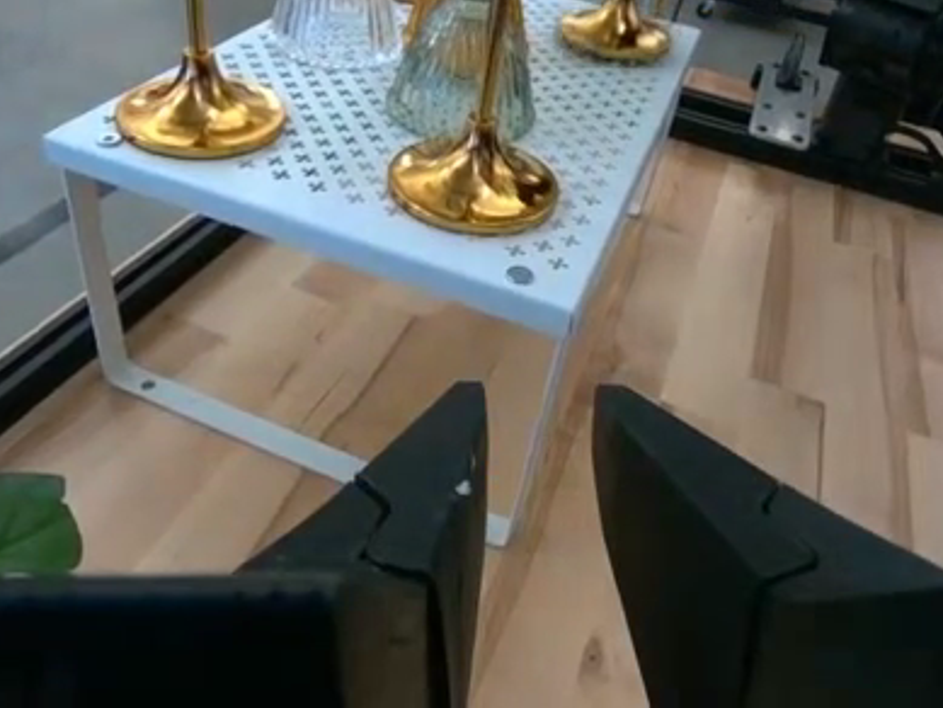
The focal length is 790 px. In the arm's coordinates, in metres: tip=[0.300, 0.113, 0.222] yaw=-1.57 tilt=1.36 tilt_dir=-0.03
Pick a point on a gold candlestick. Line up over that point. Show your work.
Gold candlestick: at (199, 115)
Where the gripper would land: below the picture
Error right in the picture: about -0.113 m
Error up in the picture: about 0.214 m
Picture right, in the arm's axes = (cos(yaw), sin(yaw)) = (cos(-1.57), sin(-1.57)) = (0.001, -1.000)
Picture up, in the arm's axes = (-sin(yaw), cos(yaw)) = (1.000, 0.001)
Move = error right * picture right + error up * picture up = -0.113 * (0.001, -1.000) + 0.214 * (1.000, 0.001) = (0.214, 0.113) m
New position = tip + move = (0.300, 0.113) + (0.214, 0.113) = (0.514, 0.226) m
Length of the move = sqrt(0.214^2 + 0.113^2) = 0.242 m
Already lined up (within 0.02 m)? 0.242 >= 0.02, so no
